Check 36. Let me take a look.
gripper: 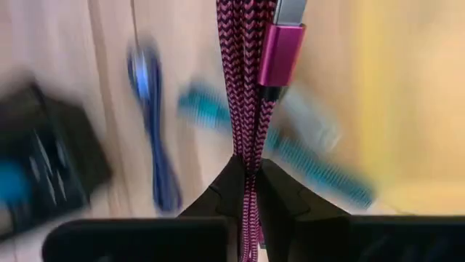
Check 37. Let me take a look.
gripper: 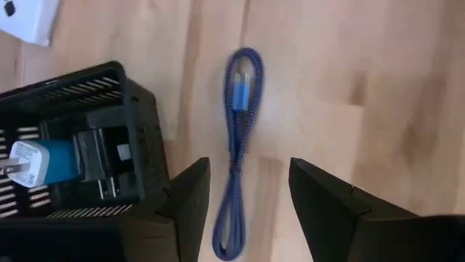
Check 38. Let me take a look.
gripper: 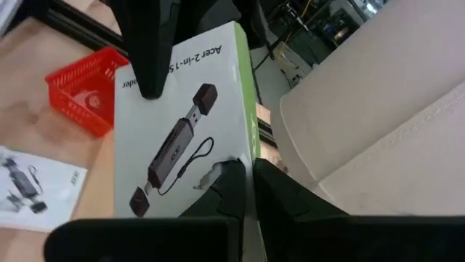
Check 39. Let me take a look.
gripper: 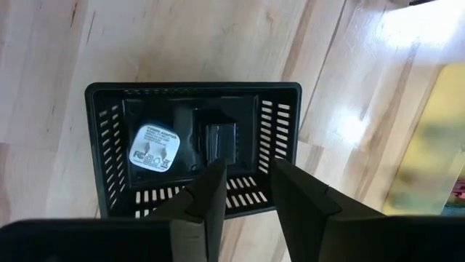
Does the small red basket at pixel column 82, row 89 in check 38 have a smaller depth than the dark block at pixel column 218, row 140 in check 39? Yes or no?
No
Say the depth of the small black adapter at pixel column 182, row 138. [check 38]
About 4.5 inches
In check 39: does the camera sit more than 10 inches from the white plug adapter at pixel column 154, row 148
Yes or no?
No
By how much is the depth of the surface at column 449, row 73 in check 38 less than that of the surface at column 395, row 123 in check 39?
6.6 inches
